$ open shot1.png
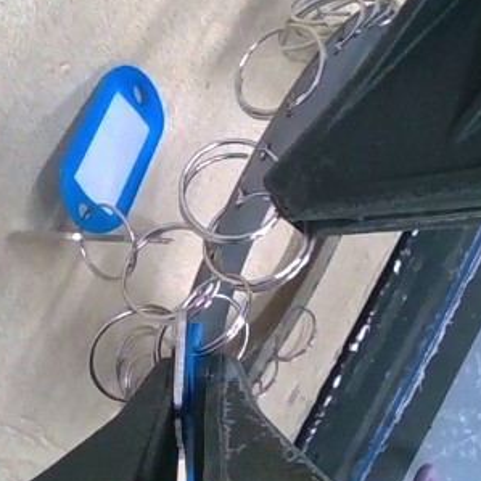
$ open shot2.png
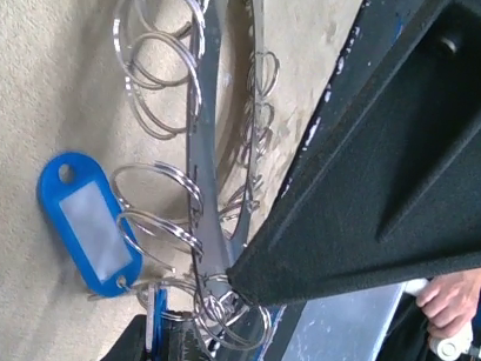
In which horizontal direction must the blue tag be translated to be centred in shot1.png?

Right

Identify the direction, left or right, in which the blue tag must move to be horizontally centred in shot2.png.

Right

